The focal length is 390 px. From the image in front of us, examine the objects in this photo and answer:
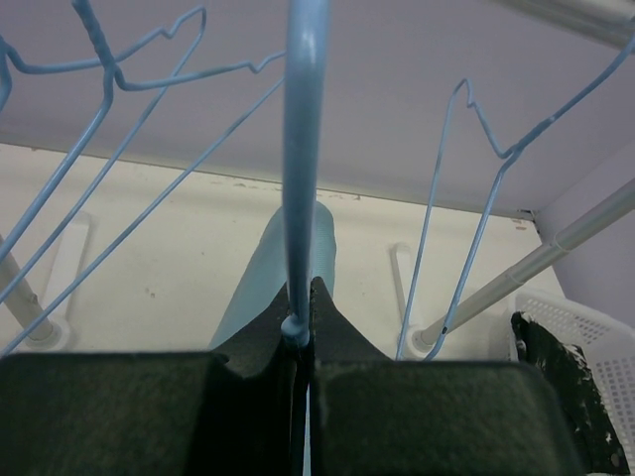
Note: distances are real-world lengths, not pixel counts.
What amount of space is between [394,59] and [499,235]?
0.46 m

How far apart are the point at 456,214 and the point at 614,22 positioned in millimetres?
677

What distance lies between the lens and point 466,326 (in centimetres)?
68.2

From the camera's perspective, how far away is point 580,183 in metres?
0.85

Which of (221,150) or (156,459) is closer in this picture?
(156,459)

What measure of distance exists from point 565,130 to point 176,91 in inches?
27.31

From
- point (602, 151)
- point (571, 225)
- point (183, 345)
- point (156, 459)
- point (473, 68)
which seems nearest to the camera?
point (156, 459)

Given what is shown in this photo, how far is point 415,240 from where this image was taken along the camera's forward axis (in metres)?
0.76

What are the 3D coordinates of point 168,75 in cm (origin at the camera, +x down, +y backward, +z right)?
(-24.6, -57.1, -23.2)

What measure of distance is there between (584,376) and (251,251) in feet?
1.88

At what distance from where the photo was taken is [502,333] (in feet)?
2.07

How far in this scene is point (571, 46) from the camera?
577mm

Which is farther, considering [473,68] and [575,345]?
[575,345]

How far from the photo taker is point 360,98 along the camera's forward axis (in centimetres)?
62.7

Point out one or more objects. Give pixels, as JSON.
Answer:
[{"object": "hanger", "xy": [300, 149]}]

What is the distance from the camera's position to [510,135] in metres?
0.72

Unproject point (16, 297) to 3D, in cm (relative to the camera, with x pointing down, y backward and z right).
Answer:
(5.3, -35.6, -28.7)

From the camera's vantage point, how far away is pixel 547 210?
3.034 ft
